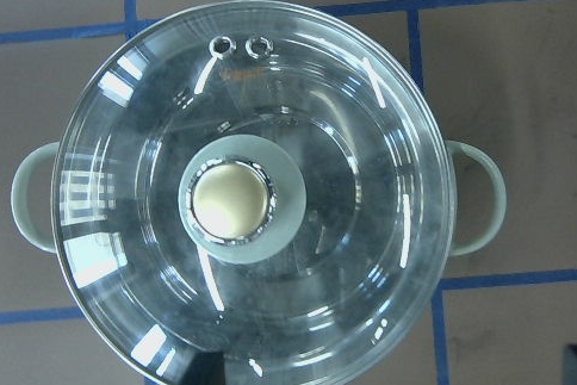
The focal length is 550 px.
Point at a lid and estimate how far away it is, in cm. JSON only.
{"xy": [254, 191], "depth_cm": 27.2}
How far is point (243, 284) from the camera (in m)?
0.409
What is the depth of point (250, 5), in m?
0.340
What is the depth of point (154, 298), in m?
0.372
